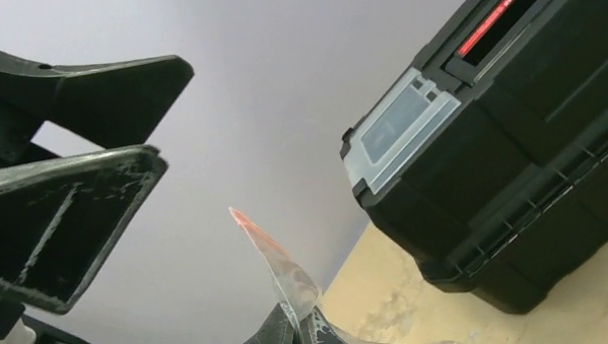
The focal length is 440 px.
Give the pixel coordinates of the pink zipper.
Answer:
[252, 229]

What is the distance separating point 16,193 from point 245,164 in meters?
0.572

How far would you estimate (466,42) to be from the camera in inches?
15.84

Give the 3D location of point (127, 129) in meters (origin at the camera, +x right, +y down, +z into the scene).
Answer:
(-0.100, -0.024, 0.251)

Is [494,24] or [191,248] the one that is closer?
[494,24]

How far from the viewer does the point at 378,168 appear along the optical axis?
39.9cm

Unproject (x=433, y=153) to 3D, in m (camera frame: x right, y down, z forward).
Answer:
(0.103, -0.014, 0.353)

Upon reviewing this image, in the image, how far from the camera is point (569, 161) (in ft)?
1.122

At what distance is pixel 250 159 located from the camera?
0.742m

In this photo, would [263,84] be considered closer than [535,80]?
No

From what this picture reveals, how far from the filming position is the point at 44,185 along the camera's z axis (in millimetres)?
166

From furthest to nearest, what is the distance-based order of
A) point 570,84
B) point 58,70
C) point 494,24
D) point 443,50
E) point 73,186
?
point 443,50 → point 494,24 → point 570,84 → point 58,70 → point 73,186

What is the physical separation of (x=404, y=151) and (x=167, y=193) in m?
0.451

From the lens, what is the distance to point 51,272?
184 mm

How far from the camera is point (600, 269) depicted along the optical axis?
393mm

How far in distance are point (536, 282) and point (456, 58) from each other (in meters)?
0.222

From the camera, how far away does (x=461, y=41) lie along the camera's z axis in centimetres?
41.4

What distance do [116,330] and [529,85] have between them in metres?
0.682
